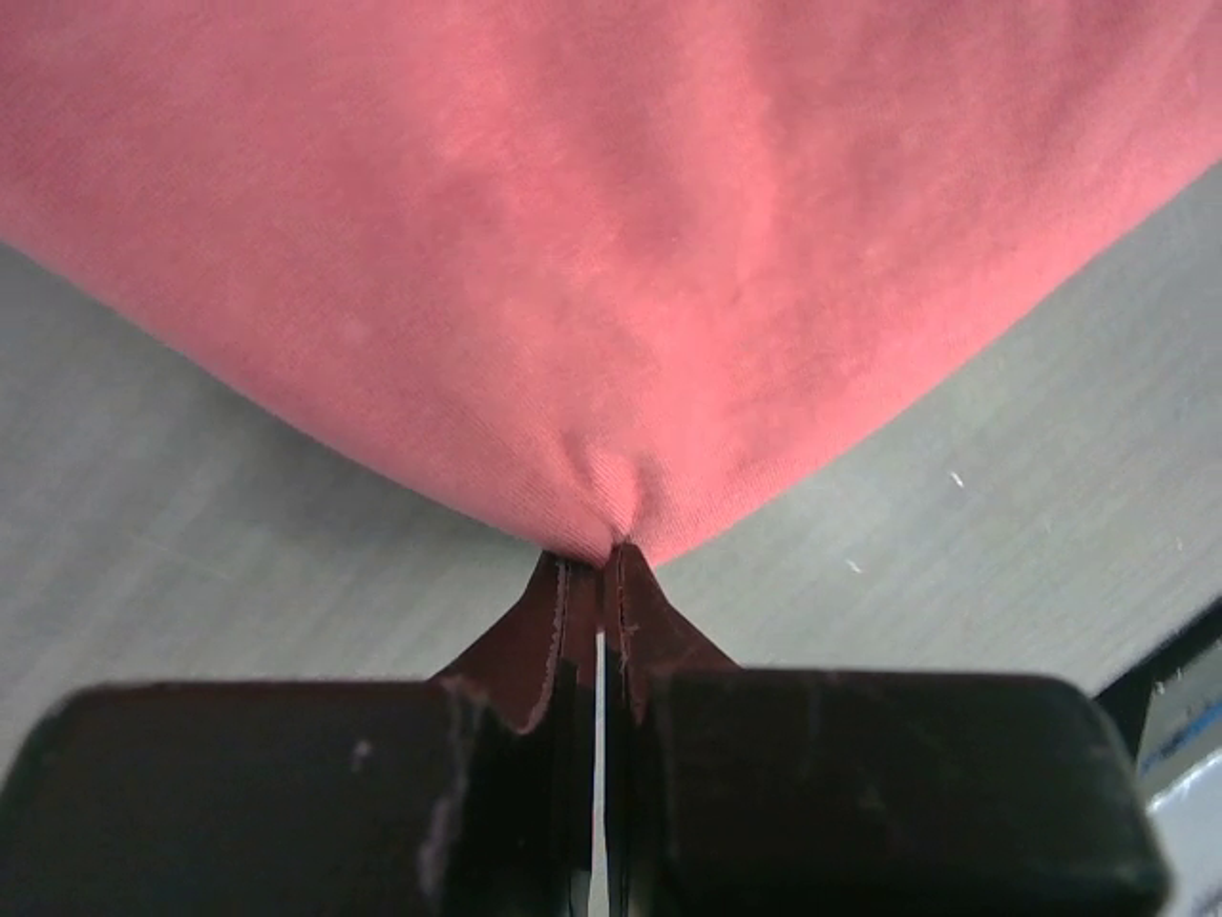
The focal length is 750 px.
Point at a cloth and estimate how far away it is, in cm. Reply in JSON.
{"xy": [592, 266], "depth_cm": 12.3}
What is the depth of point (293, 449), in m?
0.126
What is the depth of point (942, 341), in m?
0.152
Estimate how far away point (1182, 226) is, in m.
0.173
